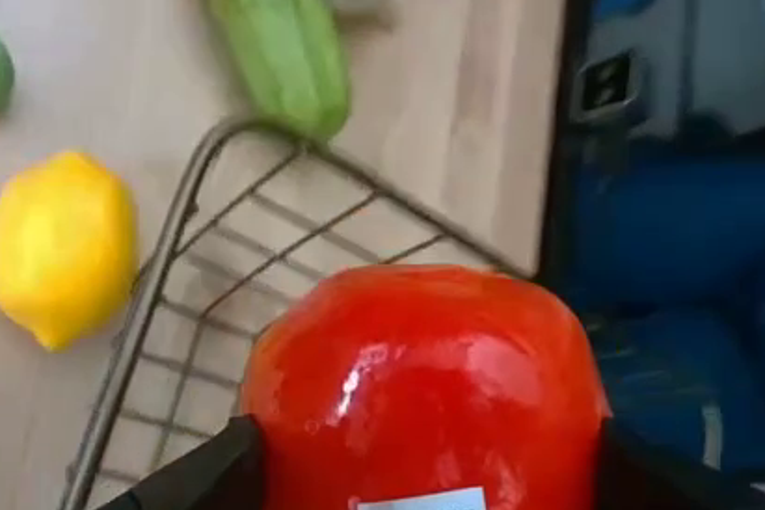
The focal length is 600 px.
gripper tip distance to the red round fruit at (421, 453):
1.1 cm
